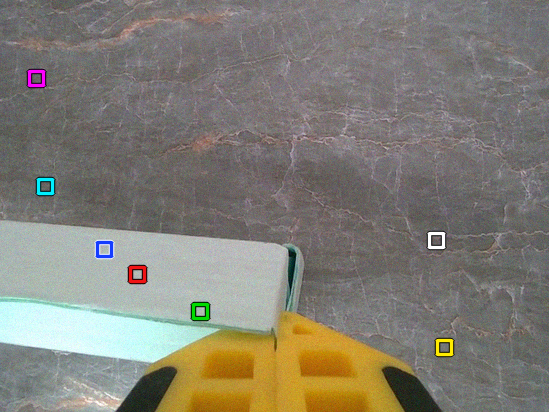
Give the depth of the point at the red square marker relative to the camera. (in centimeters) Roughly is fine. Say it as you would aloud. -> Nine centimetres
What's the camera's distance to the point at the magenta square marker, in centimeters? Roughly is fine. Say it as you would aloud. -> Twenty-five centimetres
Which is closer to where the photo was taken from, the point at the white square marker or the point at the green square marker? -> The point at the green square marker
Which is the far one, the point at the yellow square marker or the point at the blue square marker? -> The point at the yellow square marker
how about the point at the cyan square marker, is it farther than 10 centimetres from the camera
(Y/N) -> Y
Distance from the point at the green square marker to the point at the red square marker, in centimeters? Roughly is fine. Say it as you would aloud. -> Two centimetres
